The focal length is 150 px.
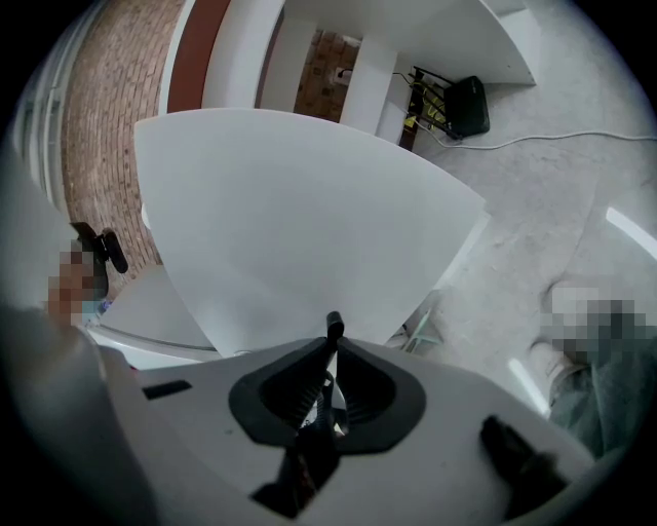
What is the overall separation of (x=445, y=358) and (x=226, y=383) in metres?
0.715

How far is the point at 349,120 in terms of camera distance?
48.3cm

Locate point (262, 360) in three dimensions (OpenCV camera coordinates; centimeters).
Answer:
(-3.4, 4.9, 6.6)

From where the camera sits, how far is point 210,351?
416 millimetres

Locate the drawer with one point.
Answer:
(299, 216)

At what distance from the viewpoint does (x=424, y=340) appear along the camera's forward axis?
0.568 meters

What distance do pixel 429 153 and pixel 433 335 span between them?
0.815 m

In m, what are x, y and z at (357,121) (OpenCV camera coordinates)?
(0.109, -0.557, 0.489)

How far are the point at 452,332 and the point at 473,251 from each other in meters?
0.303

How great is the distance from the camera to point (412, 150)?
67.6 centimetres

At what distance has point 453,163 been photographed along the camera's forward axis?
45.7 centimetres

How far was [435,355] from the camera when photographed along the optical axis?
0.501m

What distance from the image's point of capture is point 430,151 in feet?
1.844

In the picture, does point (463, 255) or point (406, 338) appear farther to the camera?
point (406, 338)

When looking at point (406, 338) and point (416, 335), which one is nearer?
point (416, 335)

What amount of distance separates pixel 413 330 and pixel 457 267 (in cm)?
35.8

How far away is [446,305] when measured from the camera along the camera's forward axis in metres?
0.501
